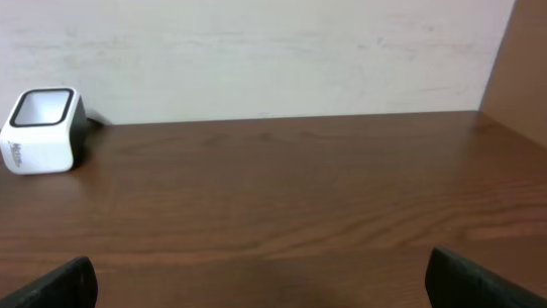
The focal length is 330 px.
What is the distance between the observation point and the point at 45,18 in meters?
0.485

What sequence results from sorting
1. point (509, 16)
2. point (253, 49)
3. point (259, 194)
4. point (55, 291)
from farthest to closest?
1. point (509, 16)
2. point (253, 49)
3. point (259, 194)
4. point (55, 291)

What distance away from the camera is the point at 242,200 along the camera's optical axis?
0.400 metres

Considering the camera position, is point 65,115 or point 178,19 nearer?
point 65,115

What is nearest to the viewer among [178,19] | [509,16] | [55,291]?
[55,291]

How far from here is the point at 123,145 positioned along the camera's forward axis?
1.668ft

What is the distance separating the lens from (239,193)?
41.2cm

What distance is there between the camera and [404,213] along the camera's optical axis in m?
0.391

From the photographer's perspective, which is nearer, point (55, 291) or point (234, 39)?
point (55, 291)

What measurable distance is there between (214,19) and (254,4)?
69 millimetres

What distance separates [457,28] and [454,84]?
105 mm

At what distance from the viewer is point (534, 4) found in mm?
578

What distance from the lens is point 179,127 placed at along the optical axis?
57.5 cm

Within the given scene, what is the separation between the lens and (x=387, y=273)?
12.26 inches

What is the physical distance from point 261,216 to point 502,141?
1.499ft

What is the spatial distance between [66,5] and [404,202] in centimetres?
55.9

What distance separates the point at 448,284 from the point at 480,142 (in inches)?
22.39

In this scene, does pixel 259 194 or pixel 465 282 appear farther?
pixel 259 194

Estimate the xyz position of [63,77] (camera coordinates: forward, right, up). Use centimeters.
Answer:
(52.8, -35.2, 12.8)

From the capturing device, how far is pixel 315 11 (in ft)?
1.810

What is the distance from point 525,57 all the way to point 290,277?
1.917 ft

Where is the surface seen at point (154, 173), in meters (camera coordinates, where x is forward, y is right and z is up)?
(0.445, -0.165, -0.027)

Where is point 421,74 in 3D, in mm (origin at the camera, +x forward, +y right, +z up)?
(639, 278, 150)
